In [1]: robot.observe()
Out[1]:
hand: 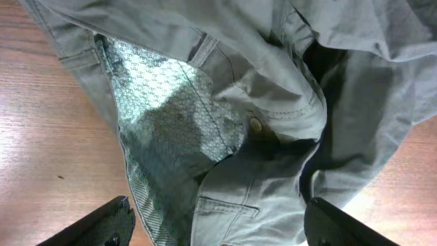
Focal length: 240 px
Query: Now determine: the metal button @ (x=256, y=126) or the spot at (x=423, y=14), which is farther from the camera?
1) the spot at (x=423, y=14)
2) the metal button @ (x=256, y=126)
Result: 2
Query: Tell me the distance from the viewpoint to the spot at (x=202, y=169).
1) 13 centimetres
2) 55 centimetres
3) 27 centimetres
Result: 3
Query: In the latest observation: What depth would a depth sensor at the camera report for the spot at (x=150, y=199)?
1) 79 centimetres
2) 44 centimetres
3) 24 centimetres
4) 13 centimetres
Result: 3
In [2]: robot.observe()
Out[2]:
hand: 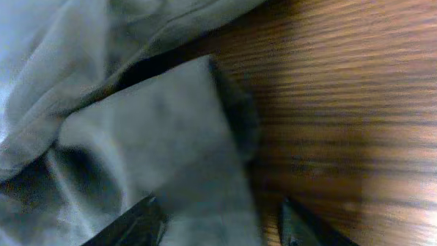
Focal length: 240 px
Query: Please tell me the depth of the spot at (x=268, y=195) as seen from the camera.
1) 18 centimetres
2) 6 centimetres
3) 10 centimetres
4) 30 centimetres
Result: 3
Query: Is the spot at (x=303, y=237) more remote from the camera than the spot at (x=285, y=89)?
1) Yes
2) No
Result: 2
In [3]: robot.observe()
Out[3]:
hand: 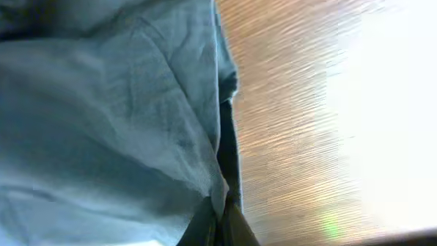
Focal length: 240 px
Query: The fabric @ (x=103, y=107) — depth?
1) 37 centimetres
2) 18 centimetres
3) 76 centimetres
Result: 2
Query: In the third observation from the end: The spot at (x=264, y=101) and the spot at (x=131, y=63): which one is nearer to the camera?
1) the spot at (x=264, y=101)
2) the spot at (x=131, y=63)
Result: 1
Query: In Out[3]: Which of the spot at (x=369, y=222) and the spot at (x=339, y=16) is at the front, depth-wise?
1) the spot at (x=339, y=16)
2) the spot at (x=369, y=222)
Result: 1
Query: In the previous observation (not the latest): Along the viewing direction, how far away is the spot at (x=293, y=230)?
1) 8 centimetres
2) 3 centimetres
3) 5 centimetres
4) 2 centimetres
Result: 1
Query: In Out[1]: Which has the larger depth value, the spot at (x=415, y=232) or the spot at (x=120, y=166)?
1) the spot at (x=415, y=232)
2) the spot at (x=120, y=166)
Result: 1
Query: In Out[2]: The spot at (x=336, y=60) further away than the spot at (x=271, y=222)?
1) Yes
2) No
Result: 2
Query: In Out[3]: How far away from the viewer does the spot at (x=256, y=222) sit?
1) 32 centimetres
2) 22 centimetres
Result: 2
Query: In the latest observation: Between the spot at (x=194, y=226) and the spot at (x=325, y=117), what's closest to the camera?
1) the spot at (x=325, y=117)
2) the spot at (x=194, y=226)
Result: 2
